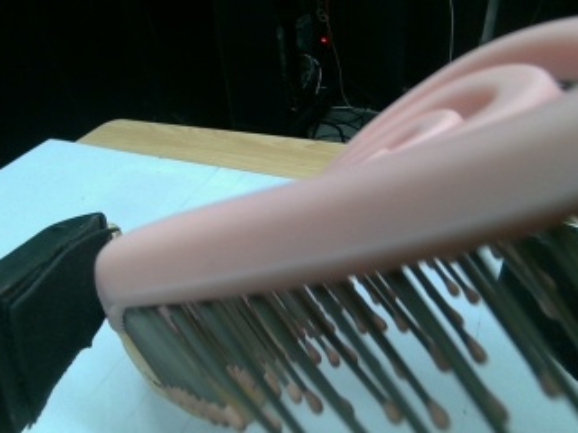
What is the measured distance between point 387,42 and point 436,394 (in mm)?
1530

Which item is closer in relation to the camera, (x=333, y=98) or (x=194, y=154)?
(x=194, y=154)

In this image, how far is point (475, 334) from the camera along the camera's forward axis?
0.213 m

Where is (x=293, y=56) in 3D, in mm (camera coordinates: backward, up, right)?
(-1753, 715, 18)

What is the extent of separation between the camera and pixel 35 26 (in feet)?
3.223

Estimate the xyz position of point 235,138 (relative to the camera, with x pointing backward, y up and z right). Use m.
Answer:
(-0.457, 0.092, -0.063)

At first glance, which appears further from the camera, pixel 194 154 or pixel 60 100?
pixel 60 100

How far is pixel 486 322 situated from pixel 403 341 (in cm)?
4.6

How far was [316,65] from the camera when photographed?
6.000 ft

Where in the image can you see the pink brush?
(396, 208)

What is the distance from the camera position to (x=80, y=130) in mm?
1162

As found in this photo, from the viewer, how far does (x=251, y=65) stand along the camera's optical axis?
1390 millimetres

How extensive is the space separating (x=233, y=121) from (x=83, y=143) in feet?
3.214

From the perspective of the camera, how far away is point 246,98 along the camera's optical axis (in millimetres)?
1432

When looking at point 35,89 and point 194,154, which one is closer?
point 194,154

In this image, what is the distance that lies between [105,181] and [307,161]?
206 millimetres

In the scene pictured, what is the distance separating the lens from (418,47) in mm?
1446

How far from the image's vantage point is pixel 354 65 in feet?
5.736
